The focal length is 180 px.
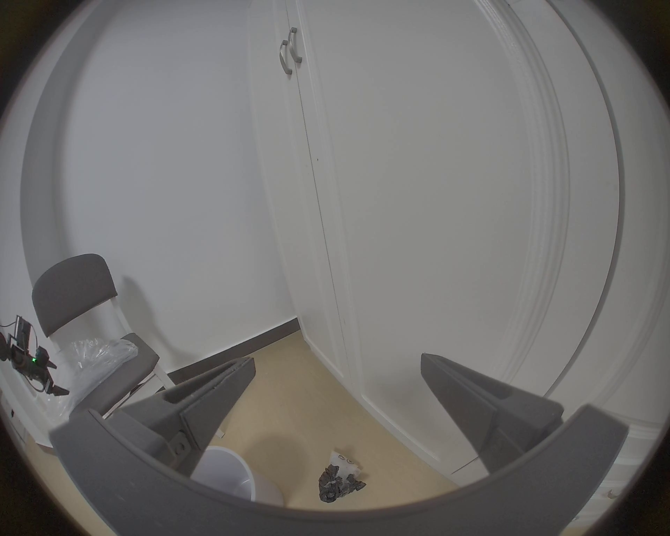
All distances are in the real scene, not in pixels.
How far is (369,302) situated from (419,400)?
21.8 centimetres

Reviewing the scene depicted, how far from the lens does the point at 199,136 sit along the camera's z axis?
55.6 centimetres

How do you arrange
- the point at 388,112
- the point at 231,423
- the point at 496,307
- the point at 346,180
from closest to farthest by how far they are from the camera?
1. the point at 496,307
2. the point at 388,112
3. the point at 346,180
4. the point at 231,423

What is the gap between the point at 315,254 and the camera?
432 millimetres

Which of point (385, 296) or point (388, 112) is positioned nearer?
point (388, 112)

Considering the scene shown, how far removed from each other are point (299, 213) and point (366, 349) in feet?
1.174

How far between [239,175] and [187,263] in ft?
1.519

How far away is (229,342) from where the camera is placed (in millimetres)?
854

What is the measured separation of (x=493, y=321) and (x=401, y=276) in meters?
0.125

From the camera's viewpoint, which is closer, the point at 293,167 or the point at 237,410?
the point at 293,167

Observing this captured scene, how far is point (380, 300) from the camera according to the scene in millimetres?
288

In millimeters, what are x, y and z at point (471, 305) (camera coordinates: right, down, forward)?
(145, 39, 162)

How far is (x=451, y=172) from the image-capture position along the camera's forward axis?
0.137 m

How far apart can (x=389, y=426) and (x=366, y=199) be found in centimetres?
61.7

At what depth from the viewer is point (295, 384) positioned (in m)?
0.720

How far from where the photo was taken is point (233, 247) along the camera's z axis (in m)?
0.781

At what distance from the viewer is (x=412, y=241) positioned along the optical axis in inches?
7.98

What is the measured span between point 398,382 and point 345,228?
0.318 m

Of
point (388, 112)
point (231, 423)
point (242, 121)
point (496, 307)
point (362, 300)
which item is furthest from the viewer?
point (242, 121)

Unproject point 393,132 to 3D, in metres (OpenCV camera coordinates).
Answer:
(0.065, -0.154, 0.167)

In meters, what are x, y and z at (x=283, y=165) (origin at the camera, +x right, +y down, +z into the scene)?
(-0.135, -0.271, 0.423)

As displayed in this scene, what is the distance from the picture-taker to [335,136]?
240 mm

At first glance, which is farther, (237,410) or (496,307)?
(237,410)
